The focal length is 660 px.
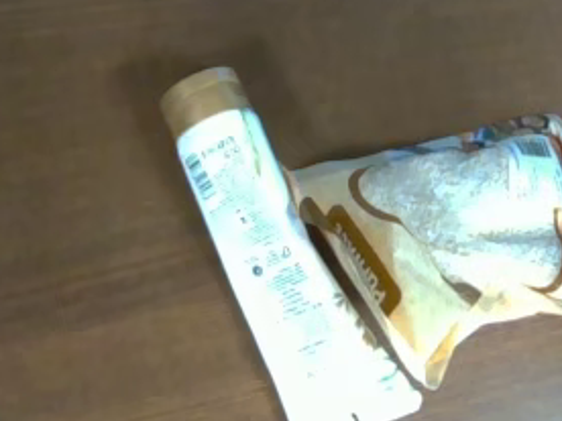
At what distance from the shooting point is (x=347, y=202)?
1.212 ft

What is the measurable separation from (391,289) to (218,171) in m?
0.110

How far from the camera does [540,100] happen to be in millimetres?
431

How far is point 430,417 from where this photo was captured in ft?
1.266

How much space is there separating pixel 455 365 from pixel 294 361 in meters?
0.109

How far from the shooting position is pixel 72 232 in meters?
0.387

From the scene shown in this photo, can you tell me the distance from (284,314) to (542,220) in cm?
16.5

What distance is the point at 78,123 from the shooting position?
0.400 metres

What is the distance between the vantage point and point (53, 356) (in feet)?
1.226

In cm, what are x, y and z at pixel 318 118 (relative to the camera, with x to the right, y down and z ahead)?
(2.4, -5.8, 41.4)

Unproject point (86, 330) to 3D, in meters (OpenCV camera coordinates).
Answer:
(-0.107, 0.066, 0.378)

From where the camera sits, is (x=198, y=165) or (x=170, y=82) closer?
(x=198, y=165)

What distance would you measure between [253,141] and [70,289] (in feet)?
0.440

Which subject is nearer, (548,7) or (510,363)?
(510,363)

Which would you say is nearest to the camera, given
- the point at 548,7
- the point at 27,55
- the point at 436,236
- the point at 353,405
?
the point at 353,405

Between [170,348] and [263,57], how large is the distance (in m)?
0.186

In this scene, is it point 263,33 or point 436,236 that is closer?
point 436,236

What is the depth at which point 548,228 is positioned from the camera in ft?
1.253

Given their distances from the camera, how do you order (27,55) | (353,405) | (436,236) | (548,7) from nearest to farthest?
(353,405) < (436,236) < (27,55) < (548,7)

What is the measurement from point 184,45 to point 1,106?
0.114m

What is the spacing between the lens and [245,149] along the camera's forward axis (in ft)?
1.160

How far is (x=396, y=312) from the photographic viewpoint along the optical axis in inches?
13.12

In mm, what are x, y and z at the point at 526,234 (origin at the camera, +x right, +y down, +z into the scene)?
(144, 14, 381)
